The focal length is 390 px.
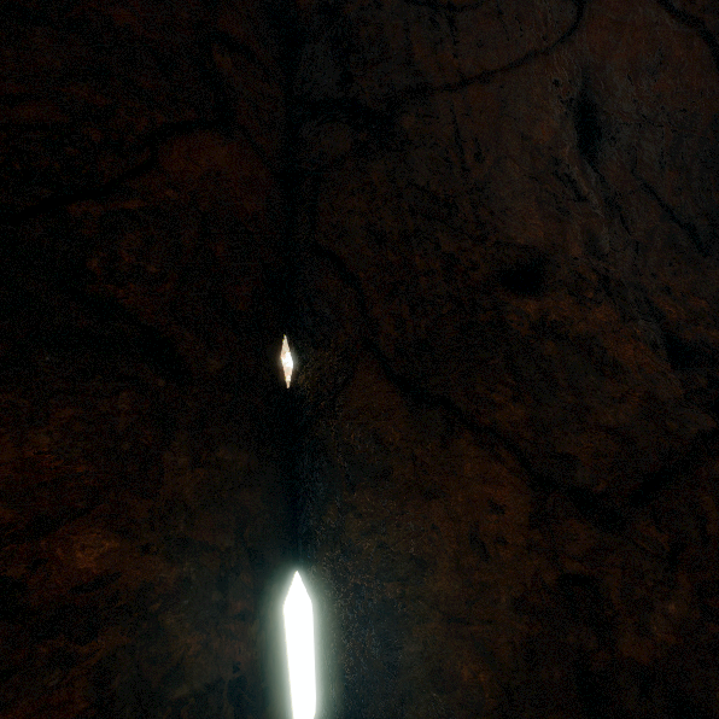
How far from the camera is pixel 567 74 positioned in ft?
6.81

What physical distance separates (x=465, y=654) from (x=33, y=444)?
4.54ft

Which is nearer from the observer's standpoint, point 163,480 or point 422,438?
point 163,480

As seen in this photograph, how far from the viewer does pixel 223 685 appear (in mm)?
1069

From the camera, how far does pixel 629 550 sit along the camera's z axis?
1304mm

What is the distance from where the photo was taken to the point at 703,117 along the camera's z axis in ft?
7.63

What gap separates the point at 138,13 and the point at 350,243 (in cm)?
121

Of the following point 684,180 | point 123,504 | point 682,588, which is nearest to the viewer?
point 123,504

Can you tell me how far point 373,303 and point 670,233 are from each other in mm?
1976

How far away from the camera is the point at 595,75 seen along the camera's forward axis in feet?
7.09

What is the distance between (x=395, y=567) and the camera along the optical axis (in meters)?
1.33

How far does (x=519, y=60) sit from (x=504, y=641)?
2497 mm

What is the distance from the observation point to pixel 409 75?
1884 millimetres

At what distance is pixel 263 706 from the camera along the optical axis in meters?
1.15

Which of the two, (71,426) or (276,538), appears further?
(276,538)

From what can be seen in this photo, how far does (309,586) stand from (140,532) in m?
0.76

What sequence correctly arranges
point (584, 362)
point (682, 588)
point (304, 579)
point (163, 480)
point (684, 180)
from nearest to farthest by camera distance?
point (163, 480)
point (682, 588)
point (304, 579)
point (584, 362)
point (684, 180)

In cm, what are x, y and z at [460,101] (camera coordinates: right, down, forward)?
(50, -127, 191)

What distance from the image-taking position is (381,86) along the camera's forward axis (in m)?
1.88

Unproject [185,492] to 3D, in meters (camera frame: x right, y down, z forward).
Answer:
(-0.54, 0.41, 1.19)

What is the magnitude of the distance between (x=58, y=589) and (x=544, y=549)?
1416 millimetres

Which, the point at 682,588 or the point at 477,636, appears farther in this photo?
the point at 682,588

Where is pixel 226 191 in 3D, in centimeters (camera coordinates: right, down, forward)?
(-56, -70, 162)
